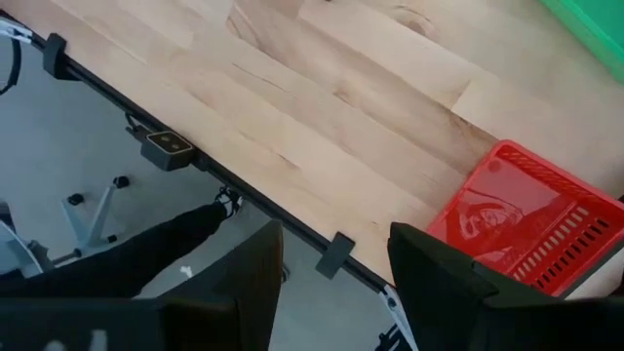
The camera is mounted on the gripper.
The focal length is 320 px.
left or right of the gripper, the red basket at (x=527, y=218)?
=> Right.
Advance the TCP 10 cm along its approach direction: would it remain short of the green basket at (x=583, y=18)?
=> Yes.
Which direction, up or down in its own view, must the hand go to point right at the green basket at (x=583, y=18)?
=> Up.
How far does the hand have to reach forward to get level with the red basket at (x=527, y=218) (centimetres)?
=> About 17.7 cm.
Do I correct left or right to get aligned with the green basket at (x=583, y=18)?
=> Right.
